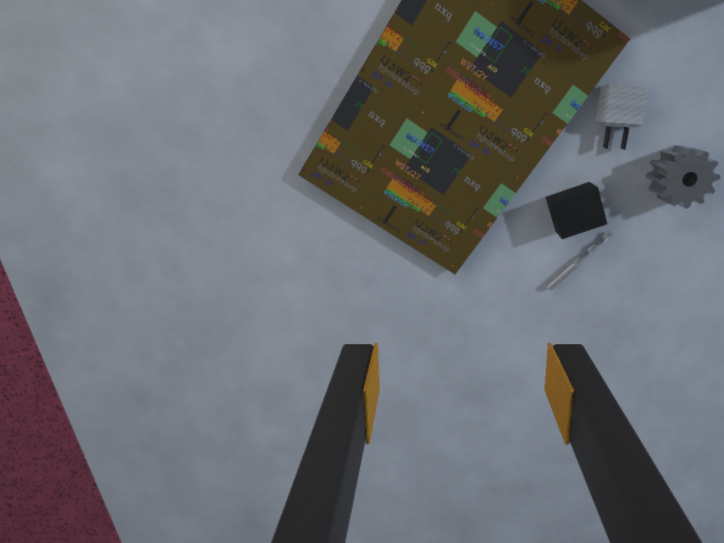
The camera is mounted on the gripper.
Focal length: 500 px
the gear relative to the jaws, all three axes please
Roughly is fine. Right: 6 inches, up: 1 inch, forward: 9 inches.
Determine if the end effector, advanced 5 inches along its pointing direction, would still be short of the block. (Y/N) Y.
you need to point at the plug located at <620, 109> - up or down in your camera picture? Up.
